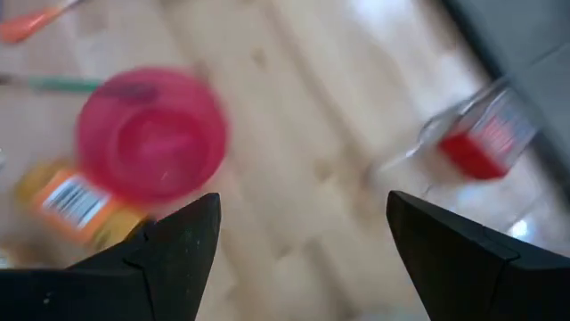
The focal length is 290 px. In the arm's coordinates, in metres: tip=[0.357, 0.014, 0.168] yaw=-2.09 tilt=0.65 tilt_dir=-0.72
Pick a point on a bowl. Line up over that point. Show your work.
Bowl: pixel (152, 134)
Spot straight below the gripper: (266, 227)
Offset right in the picture ≈ -0.113 m
Offset up in the picture ≈ 0.086 m
Picture right, in the arm's axes = (cos(yaw), sin(yaw)) = (cos(-2.09), sin(-2.09)) = (-0.496, -0.868)
Picture up, in the arm's axes = (-sin(yaw), cos(yaw)) = (0.868, -0.496)
Move = offset right × picture right + offset up × picture up = -0.113 × (-0.496, -0.868) + 0.086 × (0.868, -0.496) = (0.131, 0.055) m
Goal = tip + move = (0.357, 0.014) + (0.131, 0.055) = (0.488, 0.069) m
Length of the move = √(0.131² + 0.055²) = 0.142 m
Already lined up (within 0.02 m)? 0.142 ≥ 0.02, so no
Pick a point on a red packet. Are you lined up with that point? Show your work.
Red packet: pixel (485, 146)
Spot straight below the gripper: (266, 227)
Offset right in the picture ≈ 0.224 m
Offset up in the picture ≈ 0.083 m
Picture right, in the arm's axes = (cos(yaw), sin(yaw)) = (cos(-2.09), sin(-2.09)) = (-0.496, -0.868)
Picture up, in the arm's axes = (-sin(yaw), cos(yaw)) = (0.868, -0.496)
Move = offset right × picture right + offset up × picture up = 0.224 × (-0.496, -0.868) + 0.083 × (0.868, -0.496) = (-0.039, -0.236) m
Goal = tip + move = (0.357, 0.014) + (-0.039, -0.236) = (0.318, -0.222) m
Length of the move = √((-0.039)² + (-0.236)²) = 0.239 m
Lined up (within 0.02 m)? 0.239 ≥ 0.02, so no
